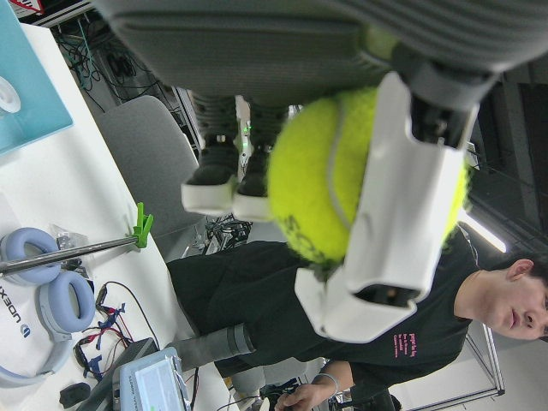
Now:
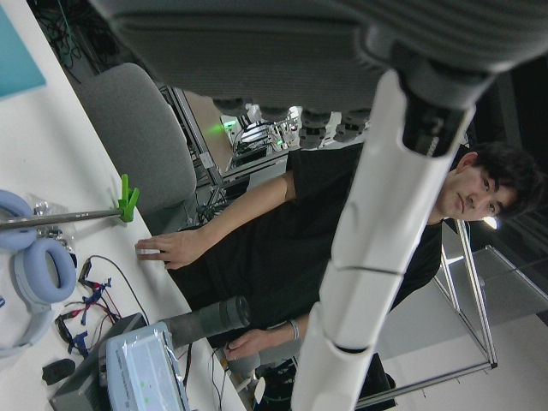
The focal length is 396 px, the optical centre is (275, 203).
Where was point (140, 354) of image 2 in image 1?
[151, 379]
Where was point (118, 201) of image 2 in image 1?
[133, 228]
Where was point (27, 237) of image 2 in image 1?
[53, 271]
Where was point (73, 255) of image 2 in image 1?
[90, 282]
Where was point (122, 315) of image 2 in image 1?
[135, 339]
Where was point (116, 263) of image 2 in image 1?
[130, 288]
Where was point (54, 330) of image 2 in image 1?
[72, 356]
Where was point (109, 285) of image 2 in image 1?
[123, 310]
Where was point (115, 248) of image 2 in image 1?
[129, 274]
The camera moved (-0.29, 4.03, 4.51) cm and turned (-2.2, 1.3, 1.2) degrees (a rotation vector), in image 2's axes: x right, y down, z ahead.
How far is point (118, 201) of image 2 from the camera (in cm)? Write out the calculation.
Same point in image 1: (133, 228)
Lens distortion: small
Corrected for the turn = (133, 228) rotated by (2.2, -1.3, -1.2) degrees = (123, 216)
Disparity in y = 216 - 201 = 15 px
Pixels from centre = 216 - 203 = 13 px
Depth = (focal length * move down - pixels from centre * move ahead) / disparity = (396 * 4.03 - 13 * 4.51) / 15 = (1595.88 - 58.63) / 15 = 1537.25 / 15 = 102.5 cm
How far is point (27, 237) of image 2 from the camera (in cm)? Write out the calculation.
Same point in image 1: (53, 271)
Lens distortion: small
Corrected for the turn = (53, 271) rotated by (2.2, -1.3, -1.2) degrees = (44, 261)
Disparity in y = 261 - 237 = 24 px
Pixels from centre = 261 - 203 = 58 px
Depth = (focal length * move down - pixels from centre * move ahead) / disparity = (396 * 4.03 - 58 * 4.51) / 24 = (1595.88 - 261.58) / 24 = 1334.3 / 24 = 55.6 cm
